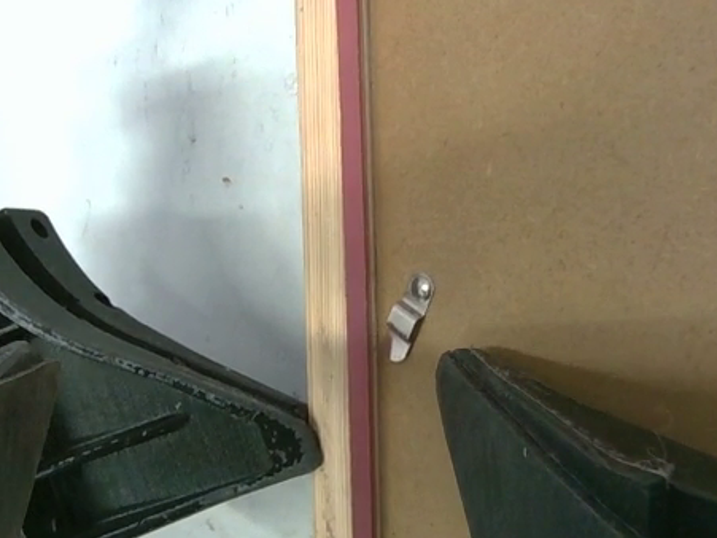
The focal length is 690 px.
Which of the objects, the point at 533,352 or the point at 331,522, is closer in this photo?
the point at 533,352

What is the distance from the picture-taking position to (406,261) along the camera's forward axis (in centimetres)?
17.2

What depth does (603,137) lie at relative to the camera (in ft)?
0.449

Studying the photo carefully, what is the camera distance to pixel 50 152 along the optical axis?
1.134 feet

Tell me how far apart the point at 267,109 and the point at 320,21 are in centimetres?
4.4

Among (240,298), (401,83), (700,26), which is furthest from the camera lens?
(240,298)

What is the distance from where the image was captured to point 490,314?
0.156 metres

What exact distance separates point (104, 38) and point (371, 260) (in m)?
0.189

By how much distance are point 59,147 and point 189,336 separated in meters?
0.149

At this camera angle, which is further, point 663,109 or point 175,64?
point 175,64

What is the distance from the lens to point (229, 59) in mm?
225

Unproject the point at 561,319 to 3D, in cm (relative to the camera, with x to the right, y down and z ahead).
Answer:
(4.0, 1.0, 14.5)

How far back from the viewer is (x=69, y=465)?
17.3cm

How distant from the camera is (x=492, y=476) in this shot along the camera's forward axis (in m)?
0.124

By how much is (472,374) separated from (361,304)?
0.049 m

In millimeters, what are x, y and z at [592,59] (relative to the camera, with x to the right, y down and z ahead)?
(43, -40, 138)

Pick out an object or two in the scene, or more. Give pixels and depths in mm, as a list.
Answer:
- metal clip (404, 315): 172 mm

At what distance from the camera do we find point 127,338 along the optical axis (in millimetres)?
183
